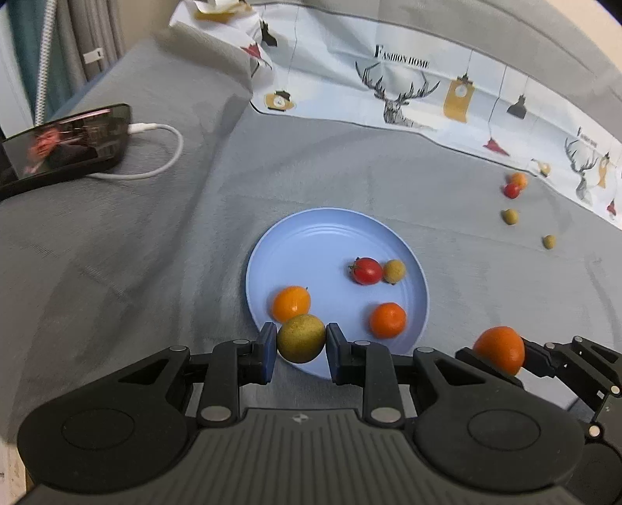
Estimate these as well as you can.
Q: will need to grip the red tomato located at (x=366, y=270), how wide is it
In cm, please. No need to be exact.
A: ~3 centimeters
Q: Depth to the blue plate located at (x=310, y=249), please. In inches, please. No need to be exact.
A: ~13 inches
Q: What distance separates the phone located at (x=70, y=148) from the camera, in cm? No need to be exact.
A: ~15 centimeters
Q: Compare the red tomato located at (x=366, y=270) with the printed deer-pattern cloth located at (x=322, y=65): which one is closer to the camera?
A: The red tomato
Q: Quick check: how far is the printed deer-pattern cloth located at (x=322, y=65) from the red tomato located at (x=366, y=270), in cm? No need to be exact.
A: ~43 centimeters
